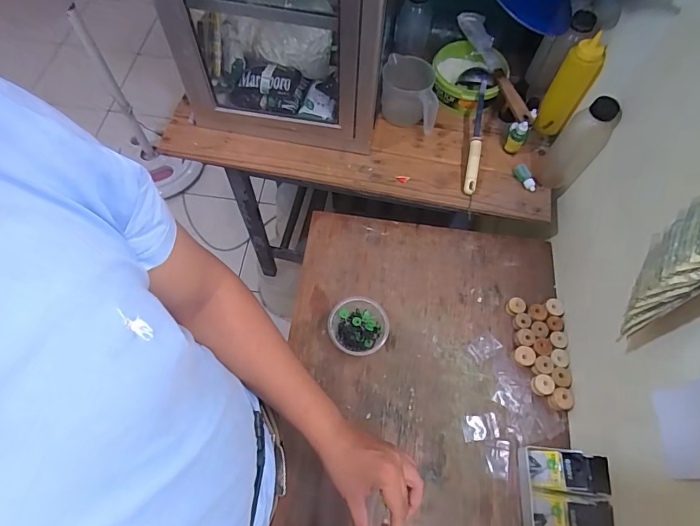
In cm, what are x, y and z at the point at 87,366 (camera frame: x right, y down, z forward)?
(-13.7, 5.4, 21.8)

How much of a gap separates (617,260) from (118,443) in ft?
2.72

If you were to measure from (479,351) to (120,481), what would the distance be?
2.091ft

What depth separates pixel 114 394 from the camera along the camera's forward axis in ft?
0.76

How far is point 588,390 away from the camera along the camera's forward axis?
2.290 ft

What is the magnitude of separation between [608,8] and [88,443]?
96.1 cm

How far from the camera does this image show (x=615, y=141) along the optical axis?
71.7cm

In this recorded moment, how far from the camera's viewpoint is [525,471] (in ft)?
2.18

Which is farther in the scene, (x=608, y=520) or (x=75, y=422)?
(x=608, y=520)

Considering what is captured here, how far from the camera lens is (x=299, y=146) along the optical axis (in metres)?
0.84

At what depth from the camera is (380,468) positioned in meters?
0.48

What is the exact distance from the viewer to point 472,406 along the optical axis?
716 mm

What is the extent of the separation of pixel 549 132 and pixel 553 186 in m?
0.12

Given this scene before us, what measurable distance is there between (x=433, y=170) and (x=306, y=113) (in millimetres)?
270

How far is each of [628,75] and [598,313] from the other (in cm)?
41.2

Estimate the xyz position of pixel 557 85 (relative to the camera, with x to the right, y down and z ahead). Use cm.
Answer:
(41.1, -35.1, 83.0)

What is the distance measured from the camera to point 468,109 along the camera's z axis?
2.883ft

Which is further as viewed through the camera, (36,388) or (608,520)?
(608,520)

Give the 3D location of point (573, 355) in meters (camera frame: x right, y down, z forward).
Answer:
(0.412, 0.170, 0.770)

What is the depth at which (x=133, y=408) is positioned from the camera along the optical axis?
24.4 cm

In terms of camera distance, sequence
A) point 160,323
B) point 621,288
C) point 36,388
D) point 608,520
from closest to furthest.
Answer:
point 36,388 → point 160,323 → point 608,520 → point 621,288

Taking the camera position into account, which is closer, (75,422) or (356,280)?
(75,422)

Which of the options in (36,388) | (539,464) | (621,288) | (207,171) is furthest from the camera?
(207,171)
